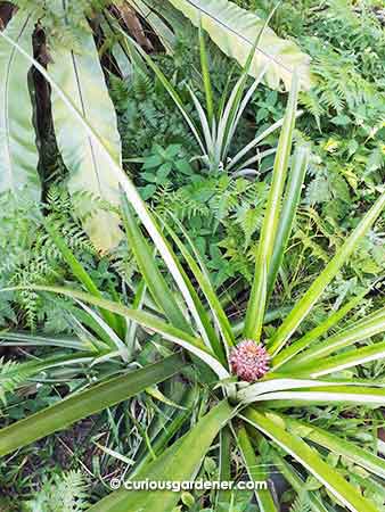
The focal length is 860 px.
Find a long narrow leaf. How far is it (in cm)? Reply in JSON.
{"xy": [271, 221], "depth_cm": 158.7}
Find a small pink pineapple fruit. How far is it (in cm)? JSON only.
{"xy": [250, 361], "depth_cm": 157.6}
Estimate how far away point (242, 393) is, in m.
1.57
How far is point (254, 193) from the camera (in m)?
1.83
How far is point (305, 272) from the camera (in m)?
1.91
